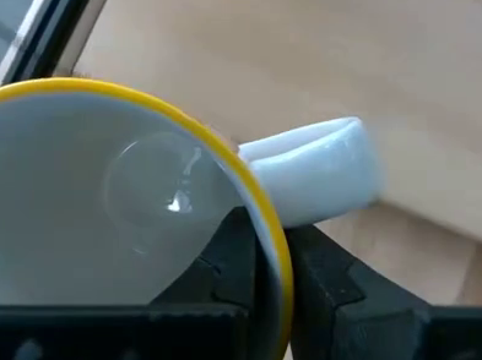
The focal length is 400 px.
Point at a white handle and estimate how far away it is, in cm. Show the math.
Pixel: (313, 165)
Edges: (299, 129), (325, 218)
Apparent size = √((325 - 299)² + (218 - 129)²) = 93 px
Actual size ≈ 2.4 cm
Distance from the camera = focal length × actual size / apparent size = 400 × 2.4 / 93 = 10.3 cm
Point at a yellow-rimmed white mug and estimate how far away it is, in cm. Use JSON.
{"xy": [57, 192], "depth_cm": 11.4}
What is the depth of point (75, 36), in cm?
28.4
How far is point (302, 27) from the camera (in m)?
0.237
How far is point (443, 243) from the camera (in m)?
0.249
